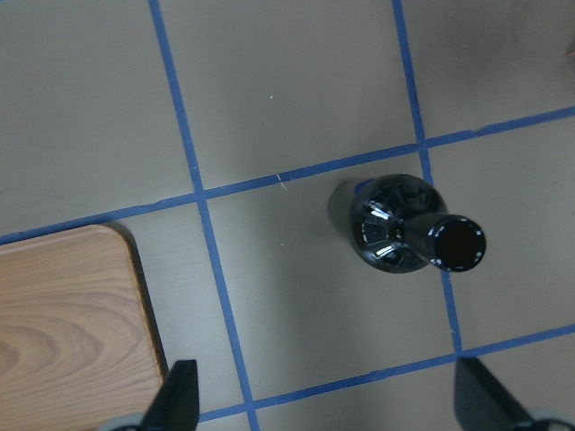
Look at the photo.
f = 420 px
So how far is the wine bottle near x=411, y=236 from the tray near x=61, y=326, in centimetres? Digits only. 39.2
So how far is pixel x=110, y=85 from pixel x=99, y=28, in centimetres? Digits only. 5.6
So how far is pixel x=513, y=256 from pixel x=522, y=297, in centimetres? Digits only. 4.8
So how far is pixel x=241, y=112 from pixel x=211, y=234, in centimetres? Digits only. 13.2
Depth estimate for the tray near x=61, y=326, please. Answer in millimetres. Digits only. 452
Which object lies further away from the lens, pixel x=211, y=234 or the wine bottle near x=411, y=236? pixel x=211, y=234
